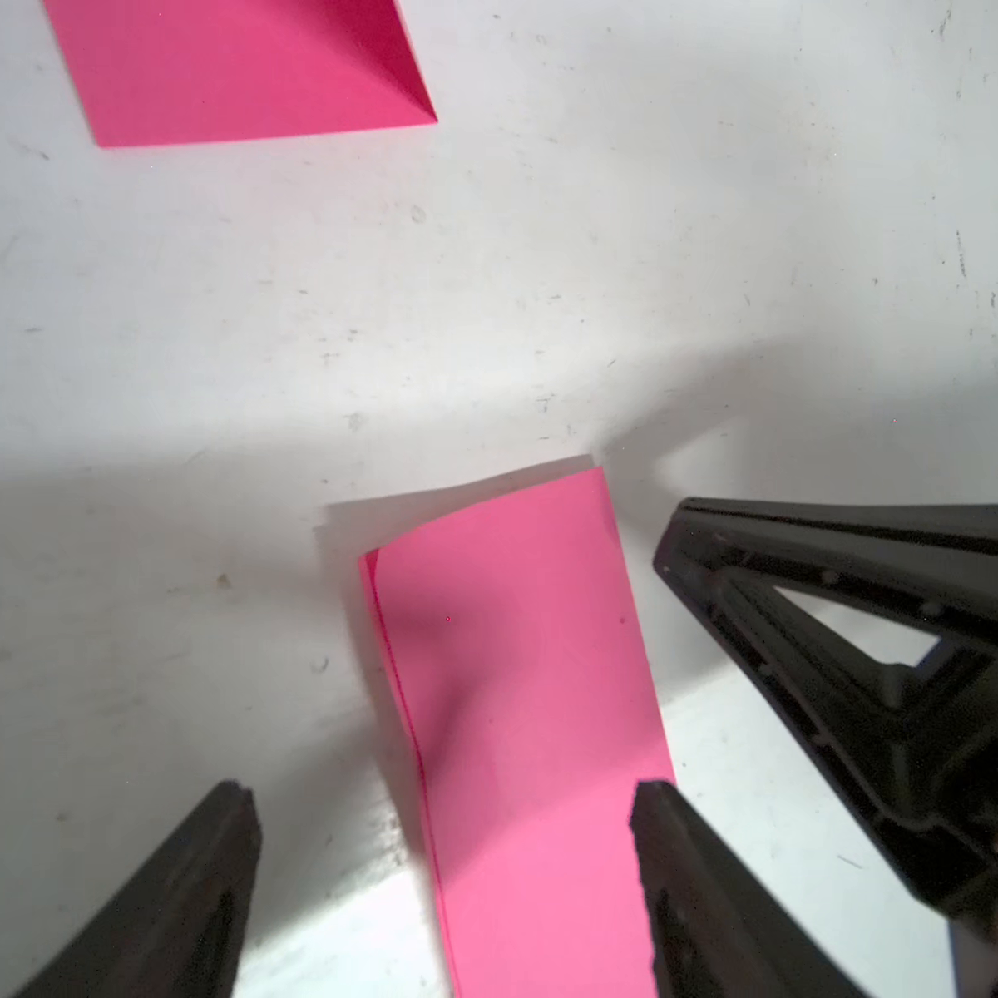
> How far forward along the tool axis does the pink paper at (498, 594) sit relative to the gripper's fingertips? A rough figure will do. Say it as you would aloud.
Five centimetres
> How should I move, left or right, to get my gripper in line with the pink paper at (498, 594)?
Right
